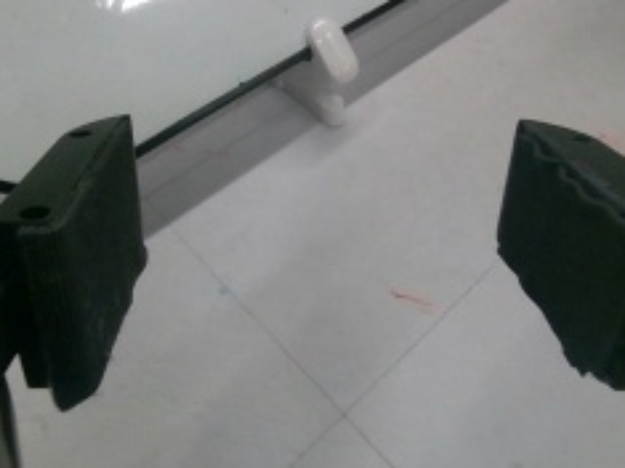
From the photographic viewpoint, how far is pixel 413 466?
0.502ft

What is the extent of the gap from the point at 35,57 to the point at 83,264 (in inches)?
3.60

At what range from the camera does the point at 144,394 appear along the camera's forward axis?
0.154 m

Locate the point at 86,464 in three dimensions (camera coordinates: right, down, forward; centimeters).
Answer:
(-5.6, 5.7, 14.3)

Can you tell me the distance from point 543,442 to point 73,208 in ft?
0.459

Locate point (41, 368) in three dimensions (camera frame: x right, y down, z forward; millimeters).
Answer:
(-39, 19, 82)

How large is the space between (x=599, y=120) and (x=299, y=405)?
167mm

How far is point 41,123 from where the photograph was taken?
0.146 meters

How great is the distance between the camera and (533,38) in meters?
0.256

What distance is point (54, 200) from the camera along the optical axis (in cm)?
7.9

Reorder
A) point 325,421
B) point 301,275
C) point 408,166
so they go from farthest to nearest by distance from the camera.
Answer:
1. point 408,166
2. point 301,275
3. point 325,421

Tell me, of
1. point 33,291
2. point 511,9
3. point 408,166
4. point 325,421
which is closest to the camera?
point 33,291

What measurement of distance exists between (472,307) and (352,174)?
60mm

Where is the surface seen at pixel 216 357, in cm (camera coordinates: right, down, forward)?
(-2.7, 3.4, 16.2)

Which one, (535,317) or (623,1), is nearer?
(535,317)

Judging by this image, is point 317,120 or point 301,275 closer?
point 301,275

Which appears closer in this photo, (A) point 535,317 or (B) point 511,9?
(A) point 535,317

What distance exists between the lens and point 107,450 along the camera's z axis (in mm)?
145

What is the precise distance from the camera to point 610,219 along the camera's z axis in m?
0.083

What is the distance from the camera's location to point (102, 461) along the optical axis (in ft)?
0.471

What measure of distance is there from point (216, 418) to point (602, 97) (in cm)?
19.9

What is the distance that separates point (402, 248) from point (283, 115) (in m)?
0.068

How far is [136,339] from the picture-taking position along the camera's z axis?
0.530 feet
